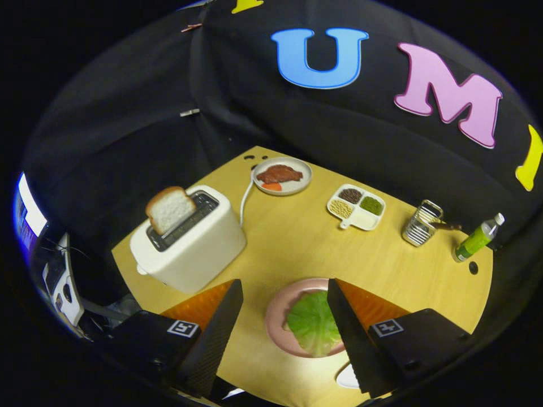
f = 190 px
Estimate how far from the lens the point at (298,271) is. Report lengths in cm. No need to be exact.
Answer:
Roughly 39 cm.
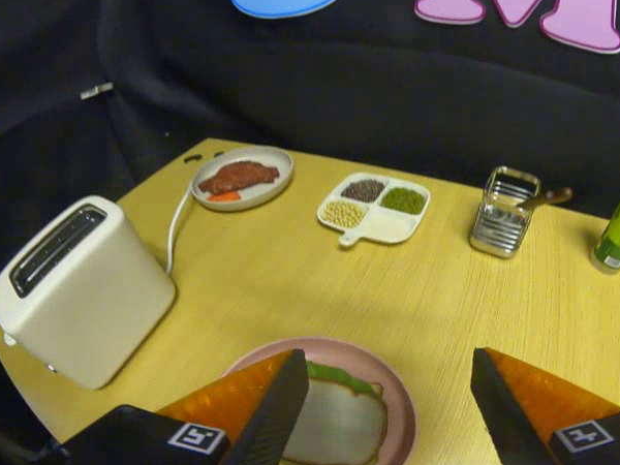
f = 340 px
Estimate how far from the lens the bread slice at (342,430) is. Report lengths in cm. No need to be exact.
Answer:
Roughly 26 cm.
